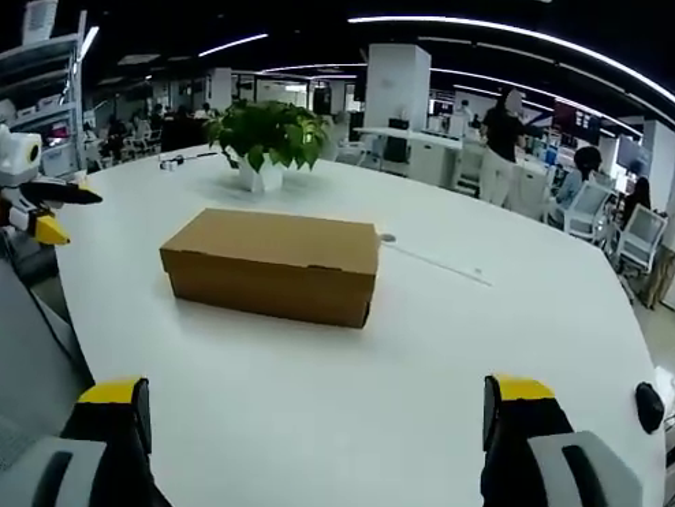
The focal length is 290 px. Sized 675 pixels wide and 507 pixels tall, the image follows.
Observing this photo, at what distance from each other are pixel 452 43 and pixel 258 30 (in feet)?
11.859

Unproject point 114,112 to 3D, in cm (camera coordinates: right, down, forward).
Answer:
(-475.8, -310.2, 427.2)

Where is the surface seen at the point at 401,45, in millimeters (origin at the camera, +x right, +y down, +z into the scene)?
(1320, -4033, 4458)

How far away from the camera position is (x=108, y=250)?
496mm

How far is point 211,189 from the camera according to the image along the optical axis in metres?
0.882

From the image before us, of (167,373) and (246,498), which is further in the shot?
(167,373)

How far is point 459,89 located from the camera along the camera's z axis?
208.30 inches

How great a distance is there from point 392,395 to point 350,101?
630.7 centimetres

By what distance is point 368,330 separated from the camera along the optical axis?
383 mm

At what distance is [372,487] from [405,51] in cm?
609.9

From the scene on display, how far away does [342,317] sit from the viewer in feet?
1.235

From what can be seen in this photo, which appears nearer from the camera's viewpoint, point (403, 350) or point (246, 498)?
point (246, 498)

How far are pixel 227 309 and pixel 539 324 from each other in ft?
1.688

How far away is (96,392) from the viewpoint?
0.067 metres

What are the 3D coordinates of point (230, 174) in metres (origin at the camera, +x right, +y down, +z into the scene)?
(-0.424, -0.319, 1.063)

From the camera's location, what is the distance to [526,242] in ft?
2.285

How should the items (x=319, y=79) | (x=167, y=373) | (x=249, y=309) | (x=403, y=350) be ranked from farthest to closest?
(x=319, y=79)
(x=249, y=309)
(x=403, y=350)
(x=167, y=373)

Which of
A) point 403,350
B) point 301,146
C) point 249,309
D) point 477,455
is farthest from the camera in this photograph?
point 301,146

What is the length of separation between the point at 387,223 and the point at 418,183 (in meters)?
0.479

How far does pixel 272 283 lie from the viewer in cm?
35.9

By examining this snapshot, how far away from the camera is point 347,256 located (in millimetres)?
370

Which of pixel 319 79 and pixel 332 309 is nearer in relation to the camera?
pixel 332 309

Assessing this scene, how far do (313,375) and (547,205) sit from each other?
2.834 m
